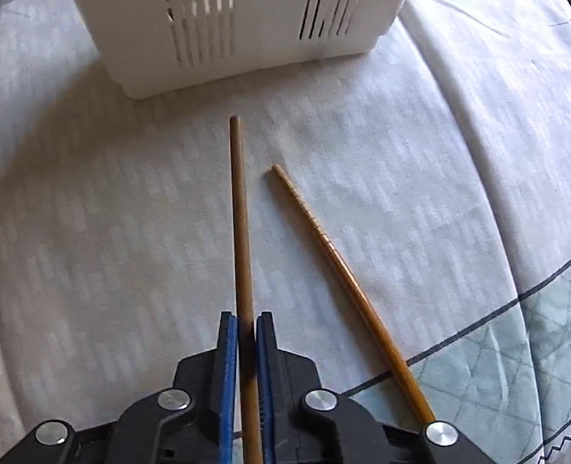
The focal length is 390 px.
Operator: Does pixel (227, 52) fall at a range of less than 9 centimetres from the camera? Write 1 for yes and 0 for no.
Robot: 0
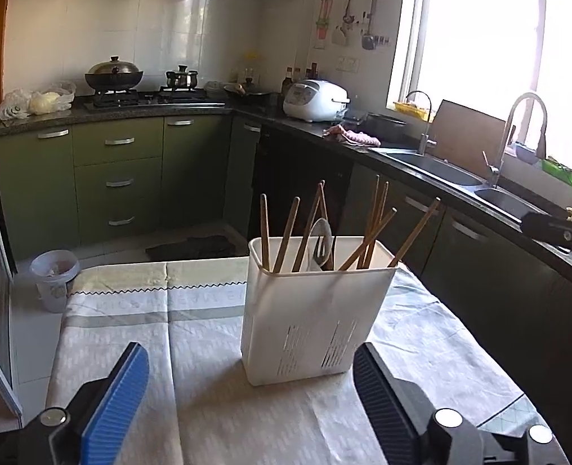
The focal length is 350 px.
Operator: Does pixel (22, 200) fall at a range of less than 200 centimetres from the camera? Write 1 for yes and 0 for no.
Robot: 1
